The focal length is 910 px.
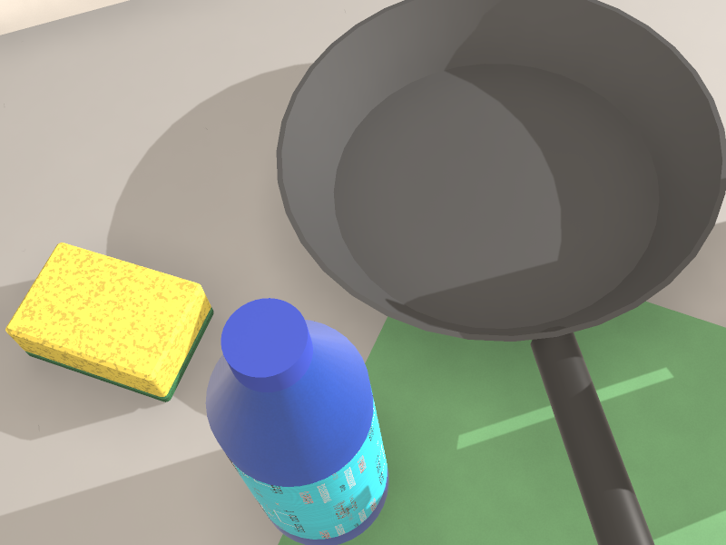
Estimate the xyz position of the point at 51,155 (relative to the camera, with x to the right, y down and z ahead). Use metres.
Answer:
(-0.197, -0.074, 0.572)

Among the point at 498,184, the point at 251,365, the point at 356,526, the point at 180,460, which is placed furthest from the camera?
the point at 498,184

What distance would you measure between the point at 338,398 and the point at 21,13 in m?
0.427

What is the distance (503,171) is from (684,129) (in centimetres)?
10.2

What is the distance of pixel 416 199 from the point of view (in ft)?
1.720

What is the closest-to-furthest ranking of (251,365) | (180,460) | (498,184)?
1. (251,365)
2. (180,460)
3. (498,184)

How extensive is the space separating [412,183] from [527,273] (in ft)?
0.291

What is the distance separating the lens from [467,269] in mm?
498

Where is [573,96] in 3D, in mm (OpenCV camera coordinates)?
(128, -107, 552)

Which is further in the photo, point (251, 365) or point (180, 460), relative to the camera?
point (180, 460)

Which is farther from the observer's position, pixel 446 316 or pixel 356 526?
pixel 446 316

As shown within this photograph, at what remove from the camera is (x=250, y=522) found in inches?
17.48

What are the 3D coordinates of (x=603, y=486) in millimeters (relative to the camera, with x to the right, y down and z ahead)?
(100, 89, 378)

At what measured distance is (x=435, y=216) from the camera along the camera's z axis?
517 mm

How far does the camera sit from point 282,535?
43.8 cm

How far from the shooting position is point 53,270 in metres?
0.490

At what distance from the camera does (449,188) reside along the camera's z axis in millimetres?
526

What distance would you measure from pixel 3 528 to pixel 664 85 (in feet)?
1.401

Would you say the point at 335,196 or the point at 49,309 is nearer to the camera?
the point at 49,309

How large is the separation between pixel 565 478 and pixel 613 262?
12.3 cm

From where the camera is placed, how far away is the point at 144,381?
45.8 cm

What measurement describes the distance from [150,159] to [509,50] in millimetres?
234

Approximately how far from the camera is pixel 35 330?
47.2 centimetres
